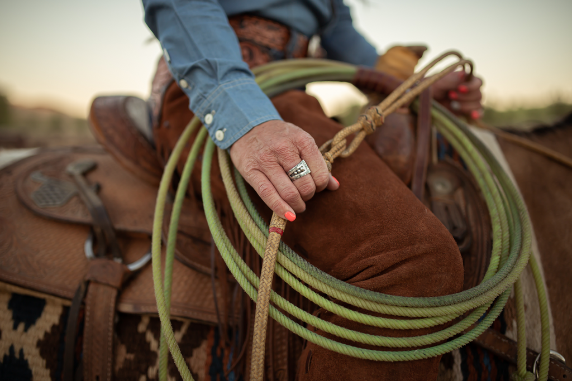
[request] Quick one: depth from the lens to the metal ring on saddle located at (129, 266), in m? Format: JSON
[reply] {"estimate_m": 0.466}
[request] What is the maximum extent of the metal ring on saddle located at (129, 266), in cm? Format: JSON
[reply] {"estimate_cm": 9.0}
